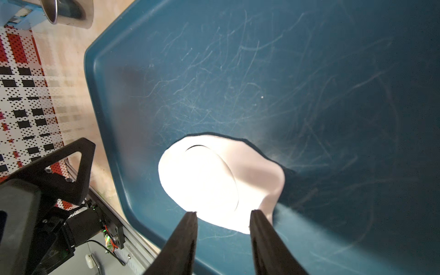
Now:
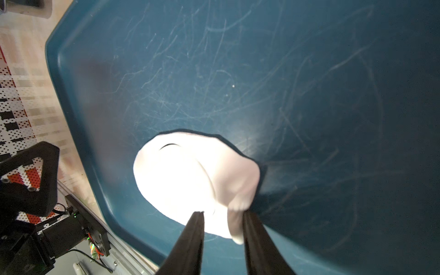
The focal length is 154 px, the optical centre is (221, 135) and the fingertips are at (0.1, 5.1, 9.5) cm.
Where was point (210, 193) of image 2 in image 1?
[234, 192]
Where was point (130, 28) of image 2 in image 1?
[168, 42]
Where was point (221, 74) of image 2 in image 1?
[251, 86]
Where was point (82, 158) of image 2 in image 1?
[107, 154]
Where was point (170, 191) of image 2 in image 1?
[193, 189]
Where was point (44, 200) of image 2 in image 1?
[79, 190]
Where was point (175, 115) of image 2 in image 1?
[204, 119]
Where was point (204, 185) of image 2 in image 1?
[228, 183]
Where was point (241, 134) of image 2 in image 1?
[267, 139]
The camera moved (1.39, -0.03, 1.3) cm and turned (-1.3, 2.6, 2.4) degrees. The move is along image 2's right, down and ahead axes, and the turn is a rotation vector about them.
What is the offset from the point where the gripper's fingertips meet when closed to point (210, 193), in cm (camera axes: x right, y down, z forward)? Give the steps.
In image 1: (234, 192)
Lens distortion: small
With the camera's turn undone = (234, 192) rotated by (1.3, -2.6, -2.4) degrees = (229, 187)
Parallax in x = 229 − 210 = 19 px
Pixels from centre = 229 − 221 = 8 px
Depth = (focal length × move right − pixels from centre × move ahead) ÷ parallax = (154 × 1.39 − 8 × 1.3) ÷ 19 = (214.06 − 10.4) ÷ 19 = 203.66 ÷ 19 = 10.7 cm
Right of the camera ≈ -0.8 cm
Down from the camera ≈ 3.8 cm
From the fingertips = (right, down, depth) − fingertips = (-0.8, 3.8, 10.7) − (0.1, 5.1, 9.5) = (-0.9, -1.3, 1.2) cm
Between the fingers? no
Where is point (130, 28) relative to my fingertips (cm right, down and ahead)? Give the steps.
In image 1: (168, 42)
Lens distortion: small
With the camera's turn undone = (168, 42) rotated by (1.3, -2.6, -2.4) degrees = (155, 38)
Parallax in x = 155 − 130 = 25 px
Pixels from centre = 155 − 221 = -66 px
Depth = (focal length × move right − pixels from centre × move ahead) ÷ parallax = (154 × 1.39 − (-66) × 1.3) ÷ 25 = (214.06 − (-85.8)) ÷ 25 = 299.86 ÷ 25 = 12.0 cm
Right of the camera ≈ -7.1 cm
Down from the camera ≈ -7.8 cm
From the fingertips = (right, down, depth) − fingertips = (-7.1, -7.8, 12.0) − (0.1, 5.1, 9.5) = (-7.2, -12.9, 2.5) cm
Between the fingers? no
